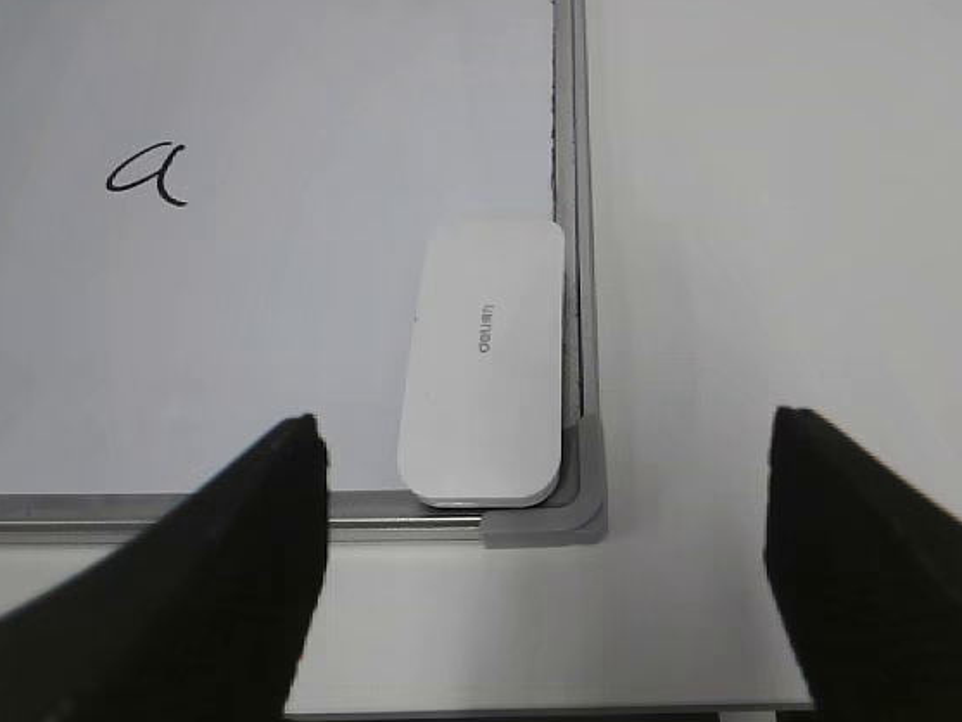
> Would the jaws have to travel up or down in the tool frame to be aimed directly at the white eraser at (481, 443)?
down
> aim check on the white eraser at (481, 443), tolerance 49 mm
nope
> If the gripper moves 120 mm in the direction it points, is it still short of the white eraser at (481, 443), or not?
yep
